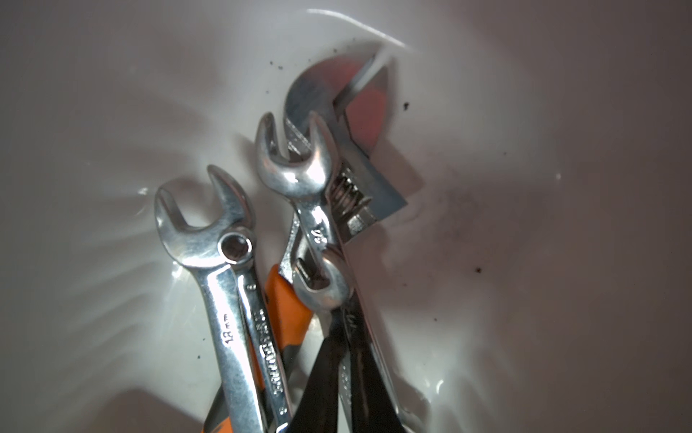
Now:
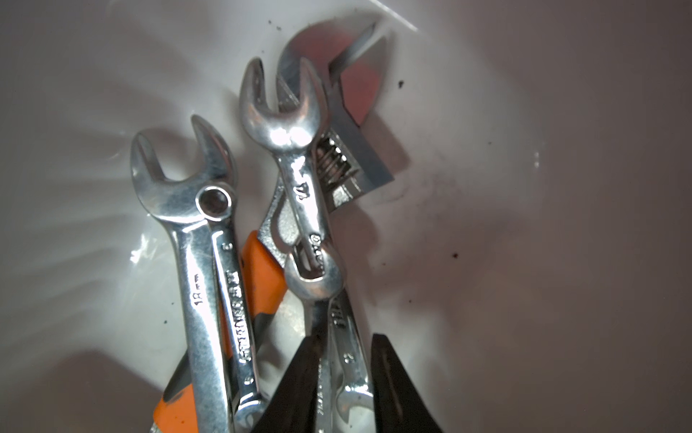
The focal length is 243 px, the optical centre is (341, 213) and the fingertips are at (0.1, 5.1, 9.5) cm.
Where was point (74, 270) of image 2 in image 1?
[113, 320]
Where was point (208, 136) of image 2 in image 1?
[224, 184]
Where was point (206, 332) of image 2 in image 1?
[239, 369]
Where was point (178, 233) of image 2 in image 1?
[204, 278]
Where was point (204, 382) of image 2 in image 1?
[241, 416]
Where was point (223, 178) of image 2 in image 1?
[242, 222]
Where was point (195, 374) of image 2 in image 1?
[232, 408]
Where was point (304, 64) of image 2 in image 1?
[313, 116]
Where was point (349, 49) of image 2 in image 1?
[351, 81]
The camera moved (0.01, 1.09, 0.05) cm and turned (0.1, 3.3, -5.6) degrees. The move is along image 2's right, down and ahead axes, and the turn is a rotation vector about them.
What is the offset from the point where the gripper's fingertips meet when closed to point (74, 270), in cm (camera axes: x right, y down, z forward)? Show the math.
In image 1: (113, 320)
Lens distortion: small, but non-square pixels can throw off triangulation
Depth by eye ≈ 9.9 cm
Right of the camera = (x − centre x) × depth / focal length = (74 − 341) × 9.9 / 243 = -10.9 cm
Down from the camera = (y − centre y) × depth / focal length = (270 − 213) × 9.9 / 243 = 2.3 cm
Offset = (right, down, depth) − fingertips = (-10.9, 2.3, 9.9) − (0.1, 5.1, 9.5) = (-11.0, -2.8, 0.4) cm
Between the fingers? no
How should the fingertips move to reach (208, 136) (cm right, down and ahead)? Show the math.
In image 1: (224, 184)
Lens distortion: small, but non-square pixels can throw off triangulation
Depth by eye ≈ 8.8 cm
Right of the camera ≈ -4.8 cm
Down from the camera ≈ -2.6 cm
Offset = (right, down, depth) − fingertips = (-4.8, -2.6, 8.8) − (0.1, 5.1, 9.5) = (-4.9, -7.7, -0.7) cm
Between the fingers? no
